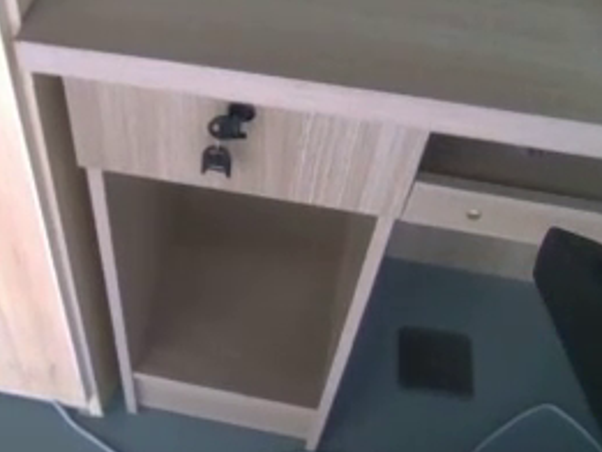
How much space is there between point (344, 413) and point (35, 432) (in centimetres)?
47.3

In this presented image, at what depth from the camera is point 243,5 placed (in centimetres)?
61.9

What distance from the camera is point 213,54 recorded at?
57.5cm

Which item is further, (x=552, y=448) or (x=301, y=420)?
(x=552, y=448)

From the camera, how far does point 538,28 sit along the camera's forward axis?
0.640 m

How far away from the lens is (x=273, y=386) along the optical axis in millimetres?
1045

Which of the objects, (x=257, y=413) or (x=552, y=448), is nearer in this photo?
(x=257, y=413)

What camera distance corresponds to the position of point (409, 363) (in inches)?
48.26

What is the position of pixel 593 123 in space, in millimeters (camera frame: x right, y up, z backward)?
(199, 69, -578)

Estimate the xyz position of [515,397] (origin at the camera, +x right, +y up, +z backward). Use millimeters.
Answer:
(325, -270, -1228)

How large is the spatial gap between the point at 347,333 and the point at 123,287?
0.870 ft

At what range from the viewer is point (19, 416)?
109.1cm

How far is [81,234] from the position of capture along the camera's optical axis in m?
0.804

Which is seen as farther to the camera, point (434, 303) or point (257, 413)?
point (434, 303)

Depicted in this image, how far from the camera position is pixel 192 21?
1.958ft

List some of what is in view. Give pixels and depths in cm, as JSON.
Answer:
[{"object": "open cubby", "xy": [236, 303], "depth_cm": 112.0}]

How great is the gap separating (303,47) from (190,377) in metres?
0.579

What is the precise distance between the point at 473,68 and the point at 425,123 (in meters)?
0.057
